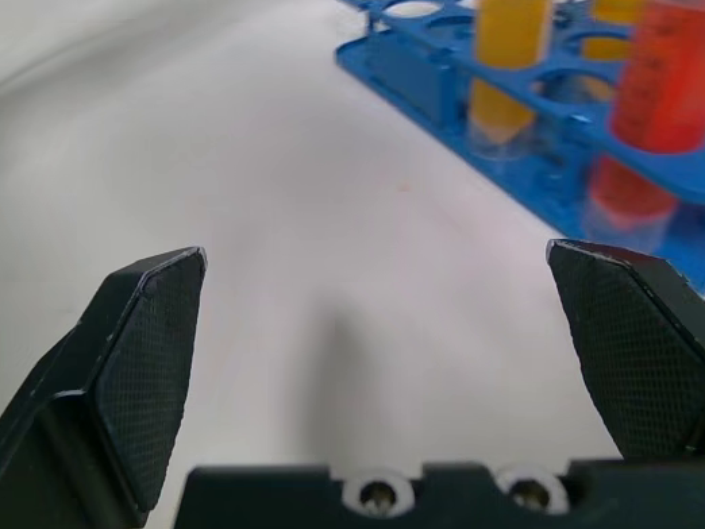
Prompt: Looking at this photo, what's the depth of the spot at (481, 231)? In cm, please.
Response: 21

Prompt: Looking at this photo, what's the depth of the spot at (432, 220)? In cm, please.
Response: 21

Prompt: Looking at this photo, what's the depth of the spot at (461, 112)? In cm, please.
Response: 25

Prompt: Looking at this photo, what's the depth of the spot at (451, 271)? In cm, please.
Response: 19

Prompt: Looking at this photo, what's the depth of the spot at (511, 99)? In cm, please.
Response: 21

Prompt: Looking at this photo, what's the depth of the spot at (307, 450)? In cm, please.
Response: 15

